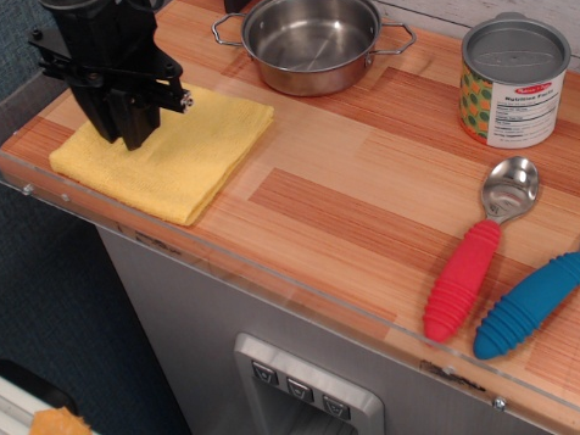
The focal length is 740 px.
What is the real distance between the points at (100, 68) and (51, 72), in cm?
5.6
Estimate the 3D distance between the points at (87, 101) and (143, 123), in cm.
3.5
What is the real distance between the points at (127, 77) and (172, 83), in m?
0.030
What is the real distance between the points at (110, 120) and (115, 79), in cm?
3.7
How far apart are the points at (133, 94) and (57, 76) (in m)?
0.063
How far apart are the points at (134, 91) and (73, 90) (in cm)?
4.3
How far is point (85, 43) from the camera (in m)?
0.405
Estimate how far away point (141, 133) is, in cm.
44.6
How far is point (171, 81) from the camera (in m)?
0.414
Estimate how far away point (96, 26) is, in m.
0.393
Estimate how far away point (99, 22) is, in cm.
39.4
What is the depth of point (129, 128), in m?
0.444
